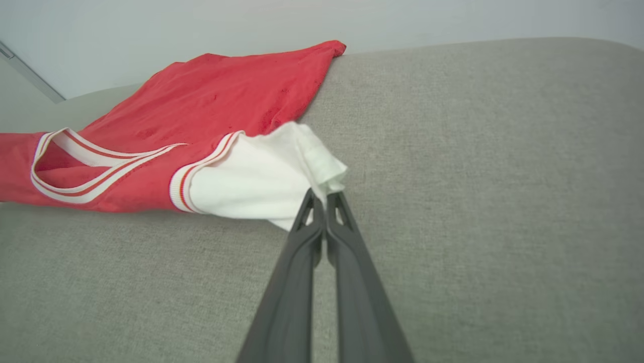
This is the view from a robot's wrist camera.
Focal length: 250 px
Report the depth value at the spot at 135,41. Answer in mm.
577 mm

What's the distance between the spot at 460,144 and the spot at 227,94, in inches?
10.8 in

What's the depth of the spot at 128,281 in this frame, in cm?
18.7 cm

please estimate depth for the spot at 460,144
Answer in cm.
20.2 cm

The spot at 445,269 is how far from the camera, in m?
0.150 m

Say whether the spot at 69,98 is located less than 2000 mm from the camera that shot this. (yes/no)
Yes

